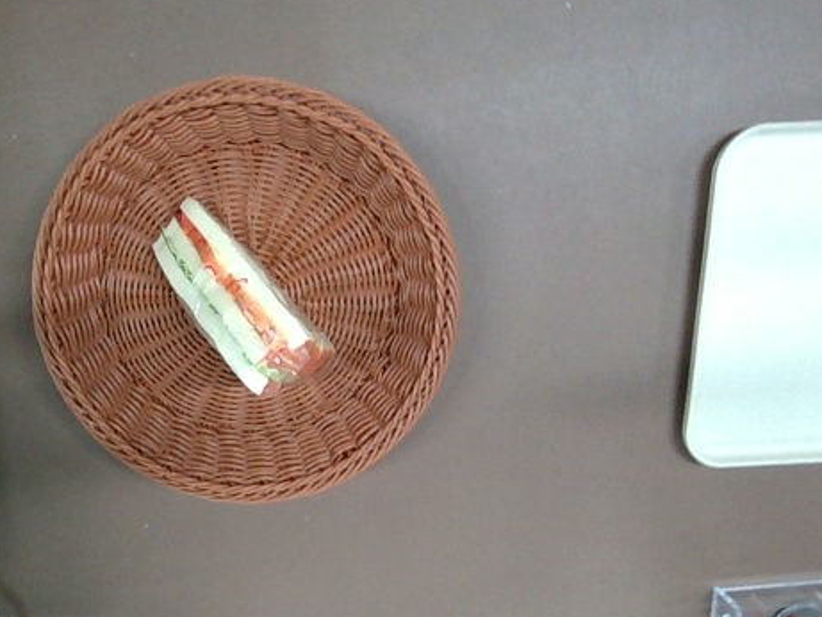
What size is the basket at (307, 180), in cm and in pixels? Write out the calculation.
Real size ≈ 28.8 cm
Edges: (56, 194), (437, 385)
Size in pixels = √((437 − 56)² + (385 − 194)²) = 426 px
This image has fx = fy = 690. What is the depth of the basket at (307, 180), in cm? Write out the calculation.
Distance = focal length × real size / size in pixels = 690 × 28.8 / 426 = 46.6 cm
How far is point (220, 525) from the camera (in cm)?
58.1
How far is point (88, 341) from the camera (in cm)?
50.5
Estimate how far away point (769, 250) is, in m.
0.524
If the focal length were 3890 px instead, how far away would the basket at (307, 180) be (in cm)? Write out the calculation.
Distance = focal length × real size / size in pixels = 3890 × 28.8 / 426 = 263.0 cm
